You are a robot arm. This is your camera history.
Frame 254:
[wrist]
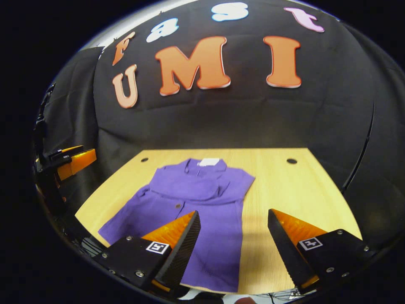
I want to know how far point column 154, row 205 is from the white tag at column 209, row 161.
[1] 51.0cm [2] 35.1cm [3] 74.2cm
2
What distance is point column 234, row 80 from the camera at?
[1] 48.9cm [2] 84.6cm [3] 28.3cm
1
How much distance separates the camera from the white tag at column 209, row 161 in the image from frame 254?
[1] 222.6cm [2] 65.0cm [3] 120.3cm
2
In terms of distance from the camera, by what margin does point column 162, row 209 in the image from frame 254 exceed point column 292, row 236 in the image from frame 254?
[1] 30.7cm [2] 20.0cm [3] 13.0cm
1
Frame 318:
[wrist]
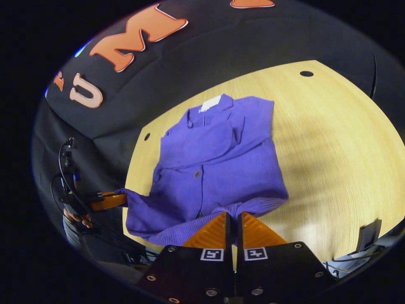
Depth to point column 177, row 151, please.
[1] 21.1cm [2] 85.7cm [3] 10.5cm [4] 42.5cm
4
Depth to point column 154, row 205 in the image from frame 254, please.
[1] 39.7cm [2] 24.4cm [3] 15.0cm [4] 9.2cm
1
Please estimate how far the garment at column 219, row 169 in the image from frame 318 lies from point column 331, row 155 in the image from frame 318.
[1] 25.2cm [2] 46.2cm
1
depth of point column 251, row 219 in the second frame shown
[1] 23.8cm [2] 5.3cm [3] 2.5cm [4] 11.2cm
4
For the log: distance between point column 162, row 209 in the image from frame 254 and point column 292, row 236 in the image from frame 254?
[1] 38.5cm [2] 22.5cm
1
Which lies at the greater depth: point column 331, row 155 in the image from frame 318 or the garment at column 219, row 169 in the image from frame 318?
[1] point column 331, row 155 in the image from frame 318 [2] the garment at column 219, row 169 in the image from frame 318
2
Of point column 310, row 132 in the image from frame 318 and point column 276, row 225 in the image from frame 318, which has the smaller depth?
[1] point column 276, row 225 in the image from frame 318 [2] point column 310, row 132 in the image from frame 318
1
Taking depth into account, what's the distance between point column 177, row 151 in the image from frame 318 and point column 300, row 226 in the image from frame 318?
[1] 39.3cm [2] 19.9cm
1
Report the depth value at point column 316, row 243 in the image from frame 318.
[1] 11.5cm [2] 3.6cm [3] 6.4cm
1
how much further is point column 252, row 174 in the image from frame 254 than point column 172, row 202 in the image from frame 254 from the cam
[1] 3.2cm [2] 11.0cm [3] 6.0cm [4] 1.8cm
2
